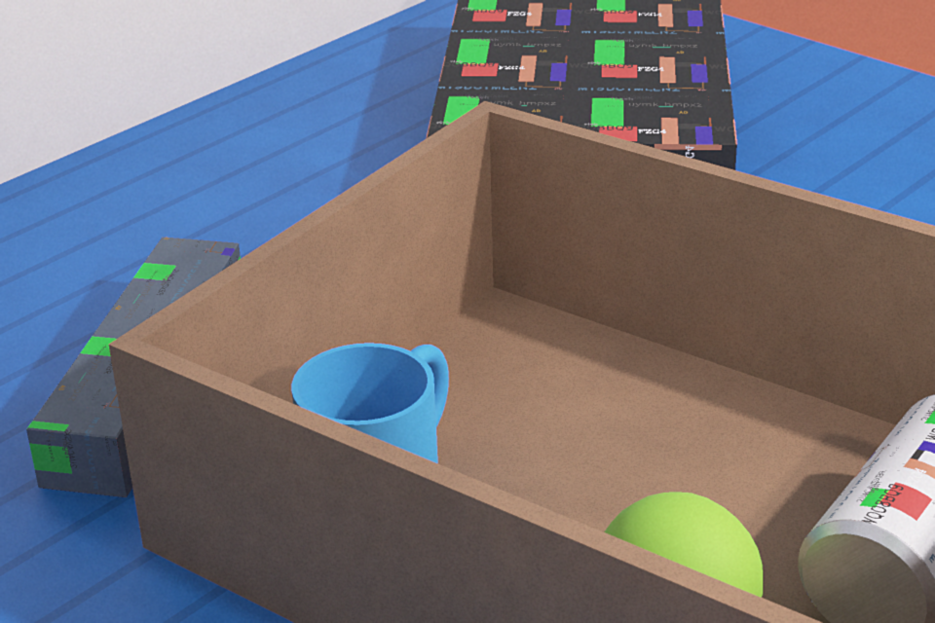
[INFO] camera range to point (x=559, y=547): 0.65 metres
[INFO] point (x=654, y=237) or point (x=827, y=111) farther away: point (x=827, y=111)
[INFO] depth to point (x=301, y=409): 0.72 metres
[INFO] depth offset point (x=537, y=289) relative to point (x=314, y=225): 0.15 metres
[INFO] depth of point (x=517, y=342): 0.97 metres
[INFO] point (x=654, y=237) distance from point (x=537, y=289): 0.10 metres
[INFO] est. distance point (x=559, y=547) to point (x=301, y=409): 0.14 metres
